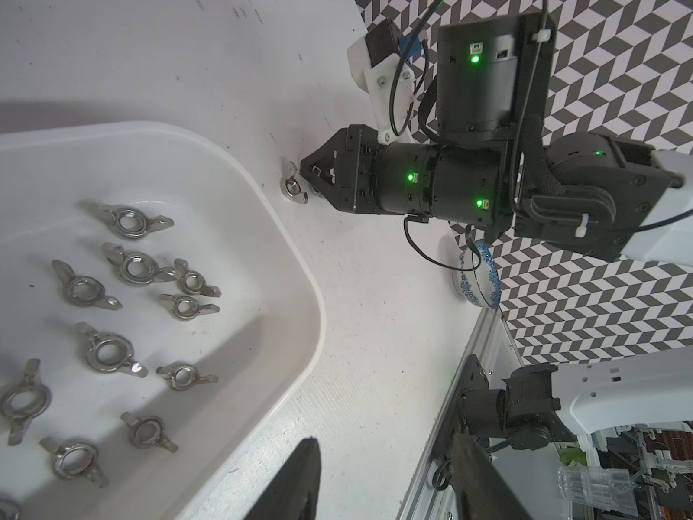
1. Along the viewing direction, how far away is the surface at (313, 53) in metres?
0.381
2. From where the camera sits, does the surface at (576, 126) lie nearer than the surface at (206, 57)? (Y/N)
N.
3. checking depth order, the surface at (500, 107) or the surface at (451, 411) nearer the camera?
surface at (500, 107)
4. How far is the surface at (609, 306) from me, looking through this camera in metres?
0.500
